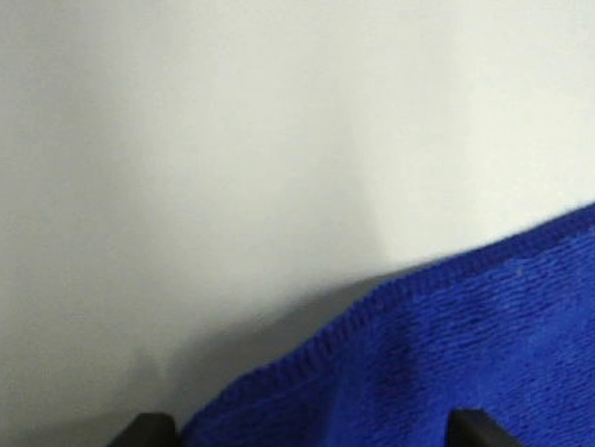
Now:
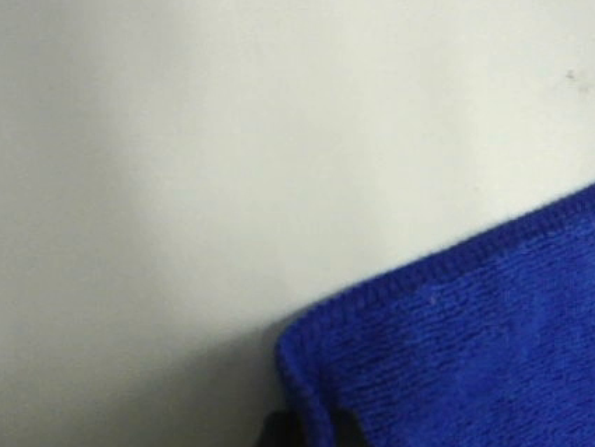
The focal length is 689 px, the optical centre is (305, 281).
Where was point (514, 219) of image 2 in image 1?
[584, 206]
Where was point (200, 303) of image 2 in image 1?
[329, 261]
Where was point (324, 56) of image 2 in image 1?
[441, 56]
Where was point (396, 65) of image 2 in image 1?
[498, 66]
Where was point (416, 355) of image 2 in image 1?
[498, 318]
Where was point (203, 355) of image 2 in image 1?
[328, 305]
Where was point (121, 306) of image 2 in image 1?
[269, 259]
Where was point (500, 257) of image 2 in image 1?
[573, 238]
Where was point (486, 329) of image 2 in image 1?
[556, 300]
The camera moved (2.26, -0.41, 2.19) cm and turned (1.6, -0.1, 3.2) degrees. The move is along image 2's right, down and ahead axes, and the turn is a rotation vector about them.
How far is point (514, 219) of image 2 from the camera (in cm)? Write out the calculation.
In image 1: (584, 206)
Lens distortion: small
With the camera's turn undone = (584, 206) rotated by (-1.6, 0.1, -3.2) degrees = (580, 210)
Parallax in x = 580 - 514 = 66 px
Pixels from centre = 580 - 305 = 275 px
Depth = (focal length * move right - pixels from centre * move ahead) / parallax = (689 * 2.26 - 275 * 2.19) / 66 = (1557.14 - 602.25) / 66 = 954.89 / 66 = 14.5 cm
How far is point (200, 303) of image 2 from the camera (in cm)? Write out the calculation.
In image 1: (329, 261)
Lens distortion: small
With the camera's turn undone = (329, 261) rotated by (-1.6, 0.1, -3.2) degrees = (330, 279)
Parallax in x = 330 - 200 = 130 px
Pixels from centre = 330 - 305 = 25 px
Depth = (focal length * move right - pixels from centre * move ahead) / parallax = (689 * 2.26 - 25 * 2.19) / 130 = (1557.14 - 54.75) / 130 = 1502.39 / 130 = 11.6 cm
